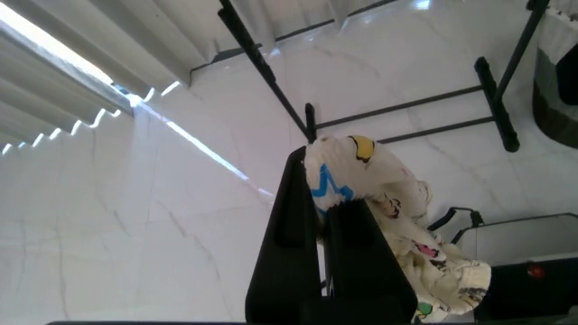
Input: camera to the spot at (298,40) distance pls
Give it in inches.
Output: 62.3 inches.
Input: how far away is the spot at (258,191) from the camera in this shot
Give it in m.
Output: 1.323 meters.
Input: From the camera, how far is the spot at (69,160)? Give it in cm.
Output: 189.6 centimeters.
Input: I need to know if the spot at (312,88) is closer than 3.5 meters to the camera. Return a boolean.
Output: True
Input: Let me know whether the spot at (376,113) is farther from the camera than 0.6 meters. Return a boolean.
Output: True
